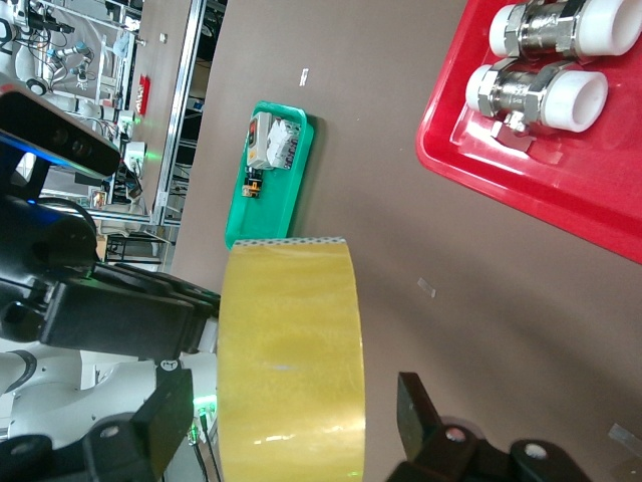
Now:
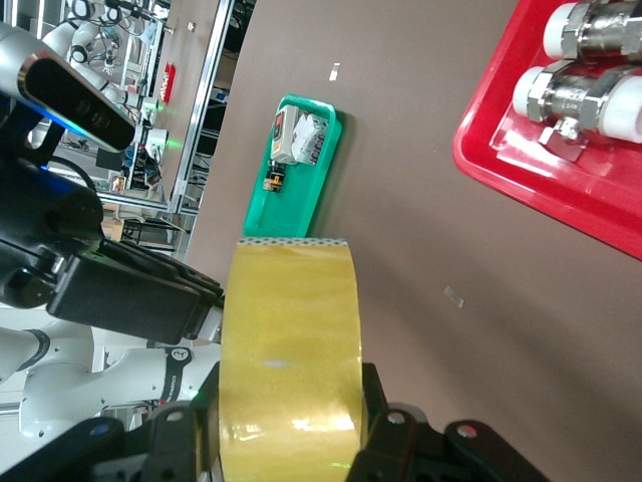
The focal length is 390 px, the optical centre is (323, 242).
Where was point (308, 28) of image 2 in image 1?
[276, 35]
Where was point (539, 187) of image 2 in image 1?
[496, 178]
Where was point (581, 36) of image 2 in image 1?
[521, 35]
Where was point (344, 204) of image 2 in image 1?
[320, 205]
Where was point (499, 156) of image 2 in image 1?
[459, 150]
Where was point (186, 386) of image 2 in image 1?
hidden
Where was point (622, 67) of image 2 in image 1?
[558, 63]
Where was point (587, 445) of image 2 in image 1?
[551, 416]
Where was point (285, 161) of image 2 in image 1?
[261, 166]
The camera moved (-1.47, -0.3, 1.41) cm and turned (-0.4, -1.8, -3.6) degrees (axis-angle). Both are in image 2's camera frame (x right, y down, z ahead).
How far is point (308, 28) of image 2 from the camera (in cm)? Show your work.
Match in image 1: (276, 35)
Lens distortion: small
Without the rotation = (276, 35) rotated by (0.4, 1.8, 3.6) degrees = (301, 30)
Parallax in x = 301 - 308 = -7 px, too small to triangulate
Estimated depth ≈ 83.8 cm
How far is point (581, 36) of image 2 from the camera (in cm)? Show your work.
Match in image 1: (521, 35)
Lens distortion: small
Without the rotation = (521, 35) rotated by (0.4, 1.8, 3.6) degrees = (550, 41)
Parallax in x = 550 - 581 = -31 px
Pixels from centre = 550 - 323 = 227 px
Depth = (focal length · move right - pixels from centre · move ahead) / parallax = (390 · (-1.47) - 227 · 1.41) / (-31) = (-573.3 - 320.07) / (-31) = -893.37 / (-31) = 28.8 cm
